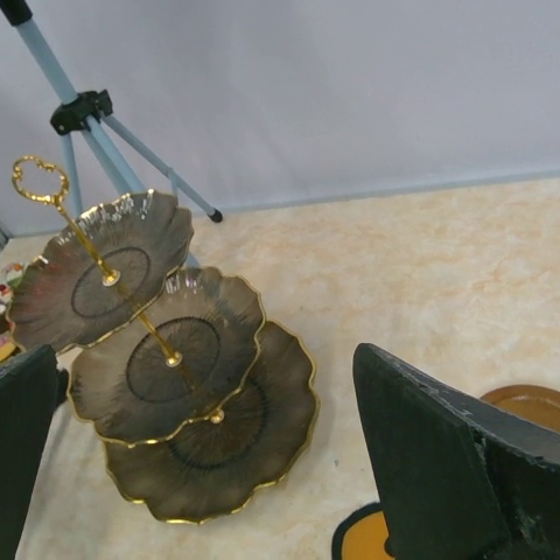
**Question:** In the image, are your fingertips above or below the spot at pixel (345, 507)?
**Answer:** above

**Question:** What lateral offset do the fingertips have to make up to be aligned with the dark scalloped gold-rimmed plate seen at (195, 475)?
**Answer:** left: 0.8 inches

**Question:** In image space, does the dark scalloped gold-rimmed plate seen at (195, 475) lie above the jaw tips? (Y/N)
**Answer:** N

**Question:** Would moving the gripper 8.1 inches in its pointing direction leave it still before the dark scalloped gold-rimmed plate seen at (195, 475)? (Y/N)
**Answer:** N

